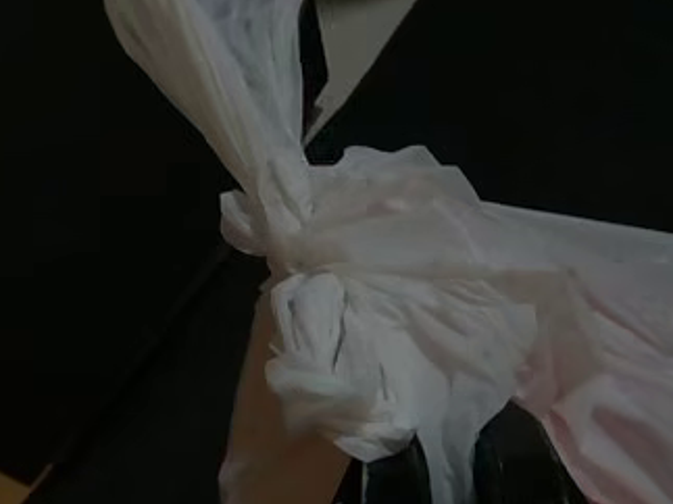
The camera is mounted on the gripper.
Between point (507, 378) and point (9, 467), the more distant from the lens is point (9, 467).
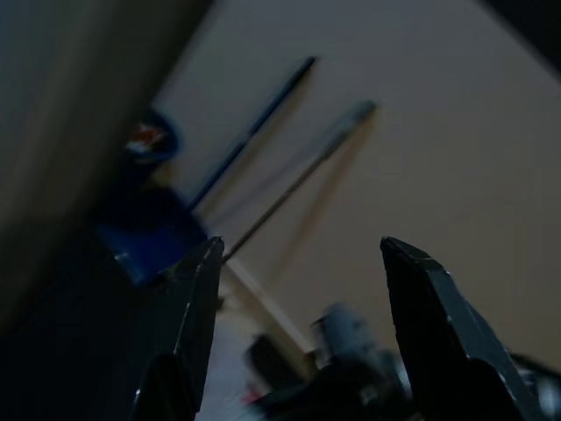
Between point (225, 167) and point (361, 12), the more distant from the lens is point (225, 167).
